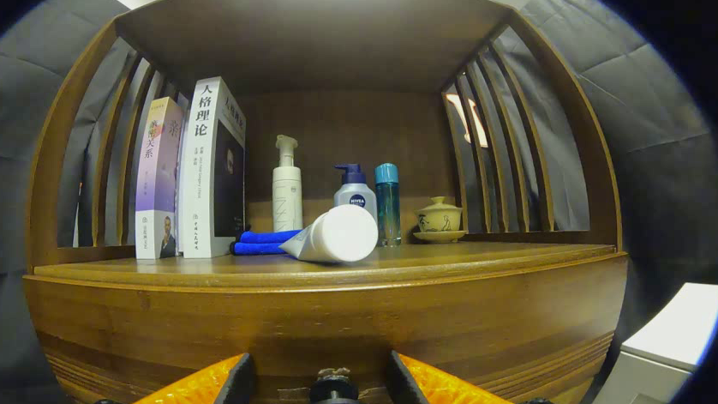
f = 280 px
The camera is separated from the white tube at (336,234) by 16.7 centimeters.
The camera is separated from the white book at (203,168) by 28.5 centimeters.
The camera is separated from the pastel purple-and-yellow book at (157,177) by 27.1 centimeters.
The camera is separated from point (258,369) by 11.9 centimeters.
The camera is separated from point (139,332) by 11.1 centimeters.
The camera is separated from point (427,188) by 52.8 centimeters.
